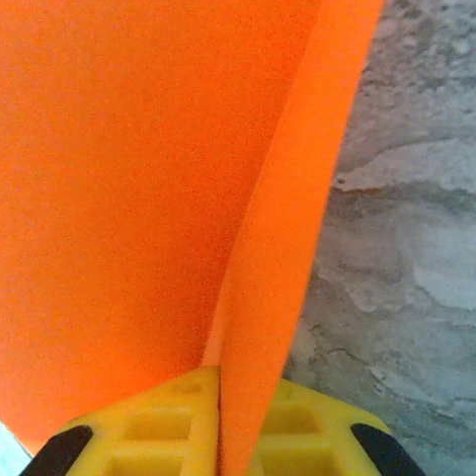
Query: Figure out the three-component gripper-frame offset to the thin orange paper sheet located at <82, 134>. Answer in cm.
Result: 2.9 cm to the left, 5.6 cm up, 1.2 cm forward
